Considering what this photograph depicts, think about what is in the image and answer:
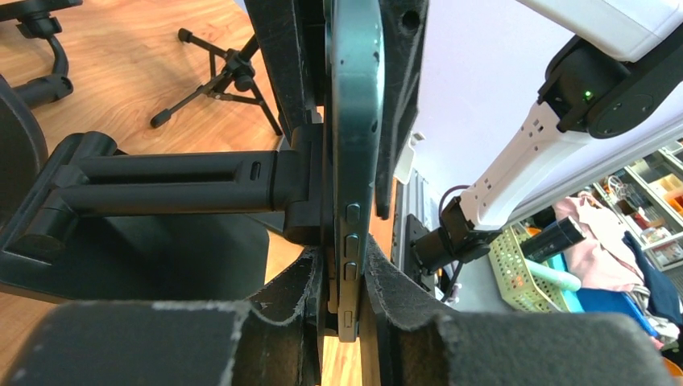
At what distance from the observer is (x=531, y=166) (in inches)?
16.25

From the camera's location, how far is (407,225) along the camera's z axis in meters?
0.657

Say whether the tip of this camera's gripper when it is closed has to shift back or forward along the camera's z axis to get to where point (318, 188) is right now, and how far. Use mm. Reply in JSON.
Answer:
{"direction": "back", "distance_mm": 33}

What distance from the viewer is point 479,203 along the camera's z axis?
49.0cm

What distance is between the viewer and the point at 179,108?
1.226ft

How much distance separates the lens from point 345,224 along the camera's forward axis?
0.091m

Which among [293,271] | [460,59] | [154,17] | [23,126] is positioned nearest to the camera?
[293,271]

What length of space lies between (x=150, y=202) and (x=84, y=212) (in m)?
0.026

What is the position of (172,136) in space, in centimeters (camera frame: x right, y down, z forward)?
(-18.8, -6.5, 37.2)

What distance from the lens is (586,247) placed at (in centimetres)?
96.5

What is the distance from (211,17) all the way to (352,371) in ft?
1.857

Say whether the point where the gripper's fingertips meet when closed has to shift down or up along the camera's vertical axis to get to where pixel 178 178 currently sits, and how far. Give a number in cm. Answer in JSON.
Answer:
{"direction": "up", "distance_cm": 2.4}

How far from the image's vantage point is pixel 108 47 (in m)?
0.373

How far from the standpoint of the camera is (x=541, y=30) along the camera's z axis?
66.2 cm

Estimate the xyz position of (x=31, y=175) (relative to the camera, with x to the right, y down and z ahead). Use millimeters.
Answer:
(-173, -11, 188)

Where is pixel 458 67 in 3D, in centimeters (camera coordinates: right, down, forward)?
(23.3, -27.0, 72.9)

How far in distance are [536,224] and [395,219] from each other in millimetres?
765

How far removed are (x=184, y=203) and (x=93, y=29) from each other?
1.252 ft

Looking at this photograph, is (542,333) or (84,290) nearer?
(542,333)

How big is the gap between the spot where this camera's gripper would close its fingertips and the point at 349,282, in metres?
0.042

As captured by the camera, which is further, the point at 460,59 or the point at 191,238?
the point at 460,59

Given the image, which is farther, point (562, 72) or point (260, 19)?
point (562, 72)

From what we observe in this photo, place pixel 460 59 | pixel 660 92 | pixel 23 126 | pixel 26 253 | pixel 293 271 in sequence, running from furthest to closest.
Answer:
pixel 460 59
pixel 660 92
pixel 23 126
pixel 26 253
pixel 293 271

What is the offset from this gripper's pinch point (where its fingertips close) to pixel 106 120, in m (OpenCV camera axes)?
(-0.226, -0.089, 0.176)

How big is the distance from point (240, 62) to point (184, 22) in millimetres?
173

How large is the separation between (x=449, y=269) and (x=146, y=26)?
63.5 centimetres

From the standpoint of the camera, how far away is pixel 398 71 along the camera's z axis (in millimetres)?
138
